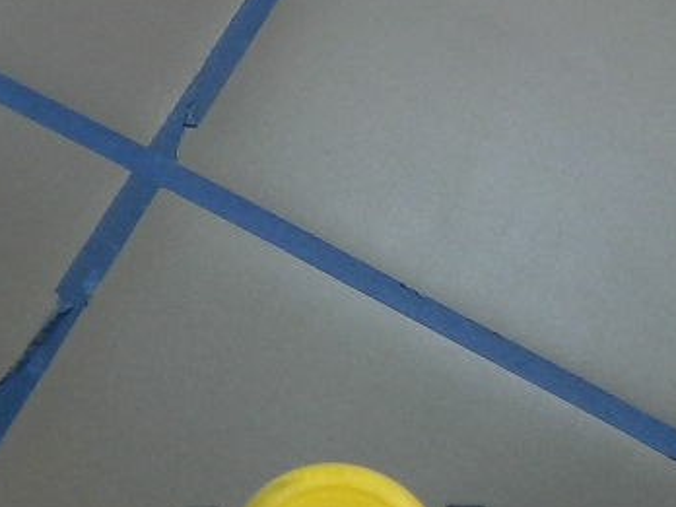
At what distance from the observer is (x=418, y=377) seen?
0.938 ft

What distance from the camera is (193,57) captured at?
1.004ft

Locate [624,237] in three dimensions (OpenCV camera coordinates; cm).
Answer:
(10.3, -0.6, 33.5)

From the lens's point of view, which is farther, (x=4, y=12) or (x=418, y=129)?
(x=418, y=129)

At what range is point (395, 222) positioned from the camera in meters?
0.306

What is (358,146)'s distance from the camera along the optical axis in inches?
12.34

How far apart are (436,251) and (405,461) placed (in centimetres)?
7.2

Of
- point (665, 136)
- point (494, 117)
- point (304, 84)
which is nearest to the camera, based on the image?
point (304, 84)

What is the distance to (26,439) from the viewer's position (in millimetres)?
239

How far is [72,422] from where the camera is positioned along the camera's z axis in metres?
0.245

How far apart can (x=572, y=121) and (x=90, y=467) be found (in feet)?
0.718

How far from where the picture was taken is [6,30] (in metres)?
0.286

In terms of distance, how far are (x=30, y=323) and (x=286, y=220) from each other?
0.088m

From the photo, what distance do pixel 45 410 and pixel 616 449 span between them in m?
0.179

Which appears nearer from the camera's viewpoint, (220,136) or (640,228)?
(220,136)

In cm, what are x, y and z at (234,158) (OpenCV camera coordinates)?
(-3.4, -3.1, 29.6)

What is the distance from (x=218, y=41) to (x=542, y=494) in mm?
183

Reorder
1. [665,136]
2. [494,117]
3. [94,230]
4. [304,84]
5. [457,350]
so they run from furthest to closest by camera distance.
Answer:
1. [665,136]
2. [494,117]
3. [304,84]
4. [457,350]
5. [94,230]

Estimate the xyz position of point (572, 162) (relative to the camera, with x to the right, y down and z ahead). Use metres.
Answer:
(0.086, -0.034, 0.342)

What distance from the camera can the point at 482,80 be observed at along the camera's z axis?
34.5 centimetres

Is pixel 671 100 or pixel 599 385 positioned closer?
pixel 599 385

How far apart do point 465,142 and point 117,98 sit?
12.5 centimetres

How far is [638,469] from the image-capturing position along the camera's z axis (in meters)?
0.298
